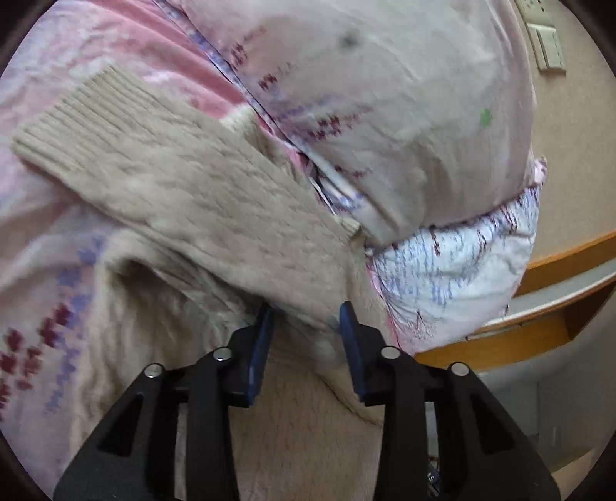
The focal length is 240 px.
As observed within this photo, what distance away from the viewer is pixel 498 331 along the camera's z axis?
4.179ft

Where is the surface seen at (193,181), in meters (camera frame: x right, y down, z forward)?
(-0.048, -0.030, 0.089)

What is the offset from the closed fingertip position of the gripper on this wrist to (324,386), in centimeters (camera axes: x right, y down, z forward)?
(1.6, 8.2, 5.2)

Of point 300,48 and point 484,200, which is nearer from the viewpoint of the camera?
point 300,48

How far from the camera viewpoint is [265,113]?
0.190 metres

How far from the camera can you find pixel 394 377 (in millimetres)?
65

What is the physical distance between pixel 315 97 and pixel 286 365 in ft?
0.645

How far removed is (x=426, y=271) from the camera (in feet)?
1.076

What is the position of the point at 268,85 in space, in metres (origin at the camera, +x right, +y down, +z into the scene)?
(-0.031, -0.133, 0.154)

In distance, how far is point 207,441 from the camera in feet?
0.134

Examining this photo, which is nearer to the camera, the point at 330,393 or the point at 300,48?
the point at 300,48

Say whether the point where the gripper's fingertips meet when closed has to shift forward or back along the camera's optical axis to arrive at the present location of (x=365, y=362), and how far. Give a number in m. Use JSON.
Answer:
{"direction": "back", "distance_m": 0.054}

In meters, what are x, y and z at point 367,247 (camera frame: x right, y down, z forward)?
(0.086, -0.006, 0.332)

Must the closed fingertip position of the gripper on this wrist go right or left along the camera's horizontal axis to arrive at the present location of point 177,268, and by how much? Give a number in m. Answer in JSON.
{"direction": "left", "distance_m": 0.052}

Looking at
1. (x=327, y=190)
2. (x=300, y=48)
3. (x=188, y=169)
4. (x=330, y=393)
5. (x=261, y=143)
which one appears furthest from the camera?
(x=327, y=190)

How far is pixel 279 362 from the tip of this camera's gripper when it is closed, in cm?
4.1

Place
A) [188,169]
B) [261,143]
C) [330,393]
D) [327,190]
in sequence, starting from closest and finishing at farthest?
[188,169]
[261,143]
[330,393]
[327,190]

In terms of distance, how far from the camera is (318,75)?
0.138 metres

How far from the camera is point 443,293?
1.165 ft

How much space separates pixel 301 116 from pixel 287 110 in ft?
0.044

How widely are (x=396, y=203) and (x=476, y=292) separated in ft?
0.938

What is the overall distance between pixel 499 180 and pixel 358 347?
0.947 ft

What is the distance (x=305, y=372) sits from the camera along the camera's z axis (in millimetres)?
162

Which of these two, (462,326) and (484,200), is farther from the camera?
(462,326)

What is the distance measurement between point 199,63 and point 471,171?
27.7cm

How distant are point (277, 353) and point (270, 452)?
70 mm

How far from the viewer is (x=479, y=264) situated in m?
0.330
